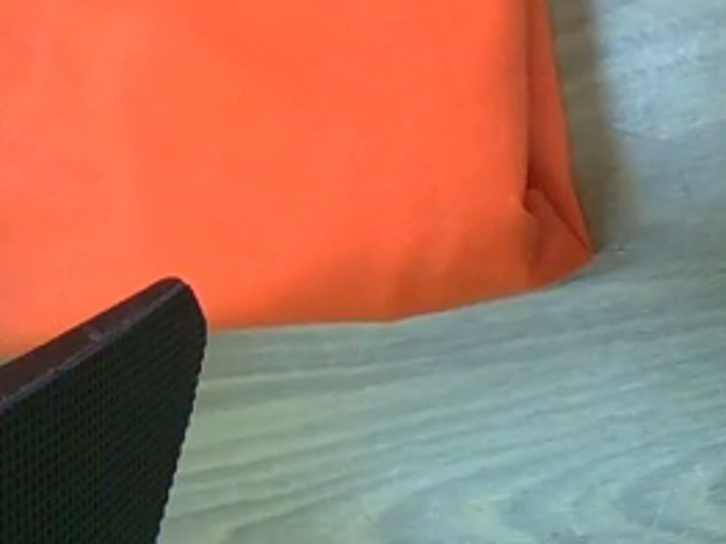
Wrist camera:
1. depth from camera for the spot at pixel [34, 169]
11.6 inches.
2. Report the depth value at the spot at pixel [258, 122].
9.8 inches.
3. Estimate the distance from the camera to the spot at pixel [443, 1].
8.9 inches.
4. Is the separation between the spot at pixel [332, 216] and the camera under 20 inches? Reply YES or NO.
YES.
